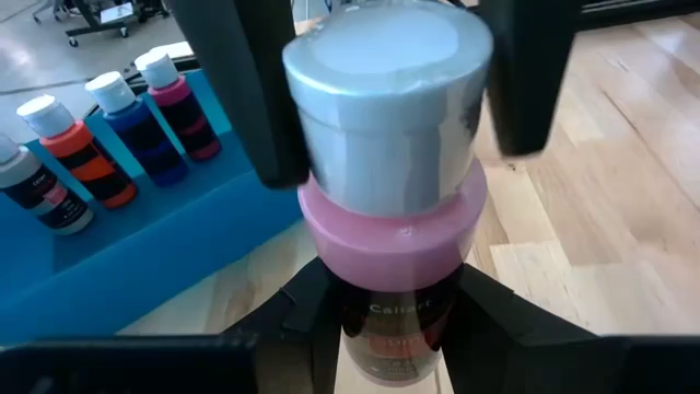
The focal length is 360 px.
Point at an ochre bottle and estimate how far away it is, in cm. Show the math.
Pixel: (67, 138)
Opposite edges: (63, 165), (93, 135)
Span in the image = sqrt((93 - 63)^2 + (165 - 135)^2) = 42 px
Actual span ≈ 3.2 cm
Distance from the camera = focal length * actual span / span in the image = 360 * 3.2 / 42 = 27.4 cm
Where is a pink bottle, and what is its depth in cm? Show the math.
Pixel: (168, 88)
Opposite edges: (163, 114), (194, 95)
Span in the image = sqrt((194 - 163)^2 + (114 - 95)^2) = 36 px
Actual span ≈ 3.1 cm
Distance from the camera = focal length * actual span / span in the image = 360 * 3.1 / 36 = 31.0 cm
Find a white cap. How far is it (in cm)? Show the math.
Pixel: (107, 88)
Opposite edges: (99, 76), (121, 108)
Span in the image = sqrt((121 - 99)^2 + (108 - 76)^2) = 39 px
Actual span ≈ 2.9 cm
Distance from the camera = focal length * actual span / span in the image = 360 * 2.9 / 39 = 26.8 cm
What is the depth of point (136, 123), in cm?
28.9
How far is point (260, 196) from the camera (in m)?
0.236
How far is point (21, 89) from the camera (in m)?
2.800
